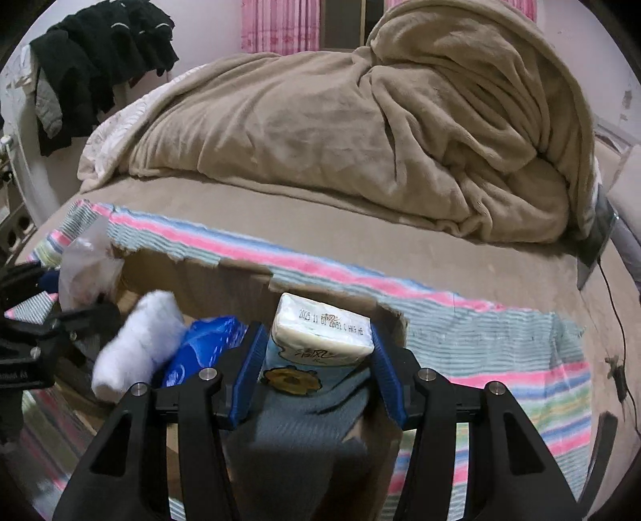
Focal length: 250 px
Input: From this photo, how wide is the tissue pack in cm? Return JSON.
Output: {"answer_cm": 4.0}
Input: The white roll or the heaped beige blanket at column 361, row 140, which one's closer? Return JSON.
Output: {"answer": "white roll"}
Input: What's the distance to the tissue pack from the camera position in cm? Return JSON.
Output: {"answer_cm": 9.3}
